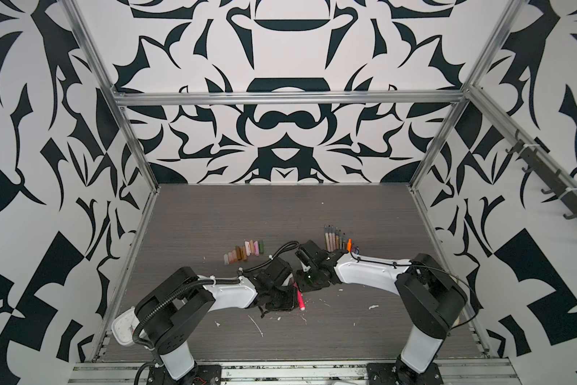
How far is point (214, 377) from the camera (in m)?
0.750
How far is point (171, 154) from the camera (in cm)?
114.9
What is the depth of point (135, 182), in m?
1.127
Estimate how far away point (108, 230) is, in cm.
95.2
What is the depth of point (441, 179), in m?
1.096
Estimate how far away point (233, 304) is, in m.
0.611
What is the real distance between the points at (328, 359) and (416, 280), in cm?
43.4
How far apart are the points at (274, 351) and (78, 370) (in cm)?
56.0
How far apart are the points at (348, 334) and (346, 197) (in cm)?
59.7
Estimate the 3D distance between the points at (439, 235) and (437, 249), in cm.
6.8
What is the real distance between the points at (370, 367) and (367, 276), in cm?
35.0
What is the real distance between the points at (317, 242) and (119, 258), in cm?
74.1
